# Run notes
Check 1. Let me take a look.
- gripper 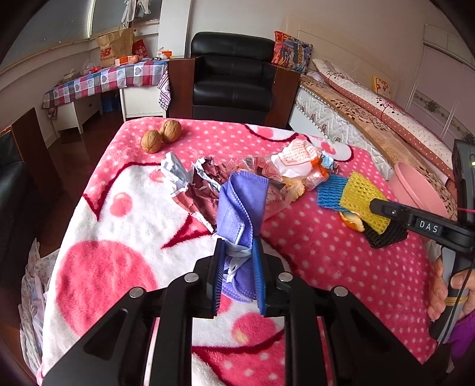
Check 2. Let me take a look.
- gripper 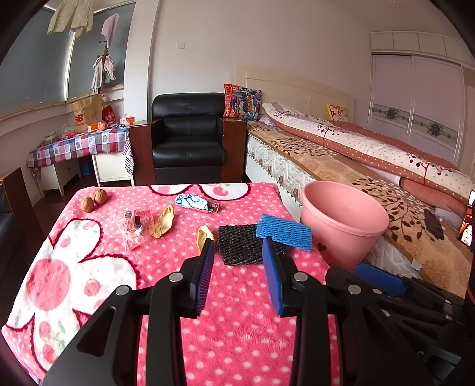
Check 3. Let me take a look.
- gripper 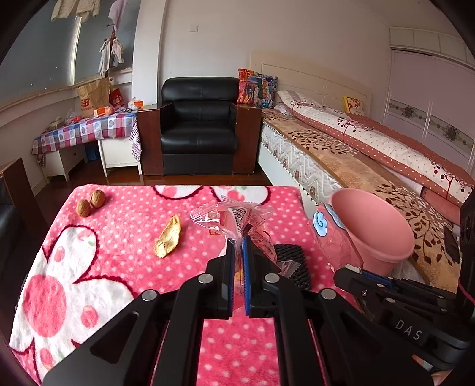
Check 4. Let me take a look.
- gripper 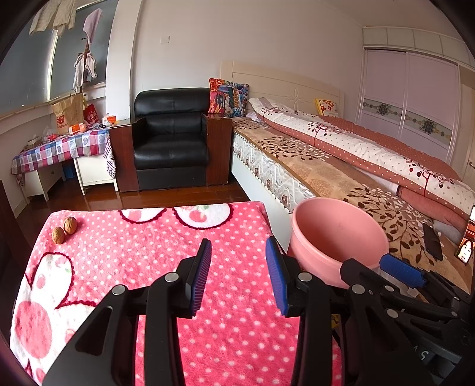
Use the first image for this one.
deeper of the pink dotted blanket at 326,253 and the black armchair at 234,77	The black armchair
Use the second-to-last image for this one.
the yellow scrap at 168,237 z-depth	26.0 cm
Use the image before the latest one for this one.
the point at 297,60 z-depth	150.5 cm
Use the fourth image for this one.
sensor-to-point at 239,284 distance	24.3 cm
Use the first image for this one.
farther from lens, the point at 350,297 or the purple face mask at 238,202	The purple face mask at 238,202
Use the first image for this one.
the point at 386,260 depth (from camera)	16.9 cm
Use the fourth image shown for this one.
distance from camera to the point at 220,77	155.8 cm
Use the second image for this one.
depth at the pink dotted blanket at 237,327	16.1 cm
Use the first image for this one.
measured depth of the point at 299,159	19.4 cm
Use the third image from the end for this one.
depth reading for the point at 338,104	201.3 cm
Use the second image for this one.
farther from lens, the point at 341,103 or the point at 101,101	The point at 341,103
